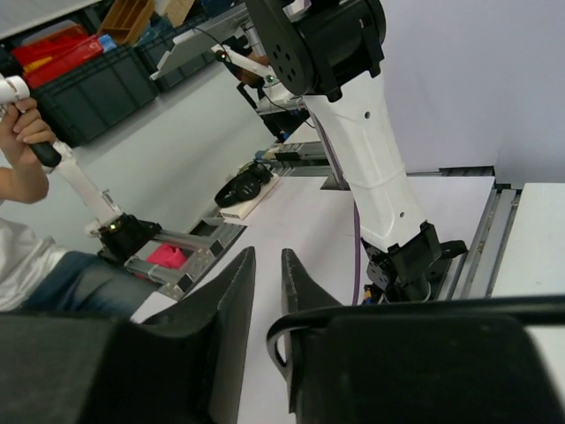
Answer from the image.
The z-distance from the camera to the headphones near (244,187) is 35 in.
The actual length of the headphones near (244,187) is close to 6 in.
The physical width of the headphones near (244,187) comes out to 3 in.
